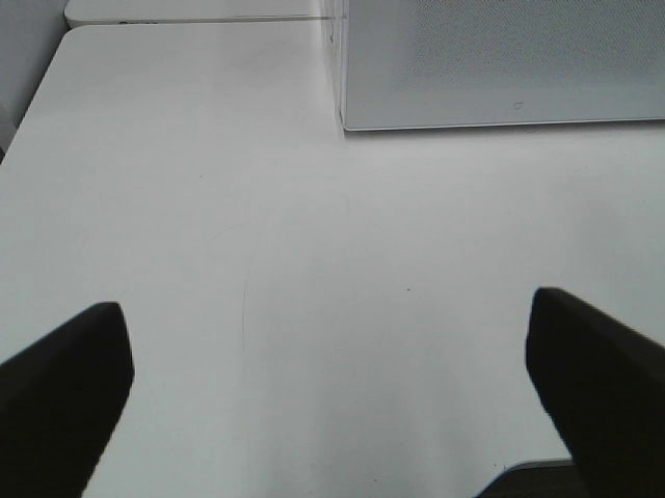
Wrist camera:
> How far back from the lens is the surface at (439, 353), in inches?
15.2 inches.
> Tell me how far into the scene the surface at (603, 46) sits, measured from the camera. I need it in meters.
0.472 meters.
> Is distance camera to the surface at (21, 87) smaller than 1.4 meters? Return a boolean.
True
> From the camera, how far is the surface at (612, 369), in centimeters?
9.3 centimeters.
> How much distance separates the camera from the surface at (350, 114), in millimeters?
509 millimeters.
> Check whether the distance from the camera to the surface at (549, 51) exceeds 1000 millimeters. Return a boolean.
False
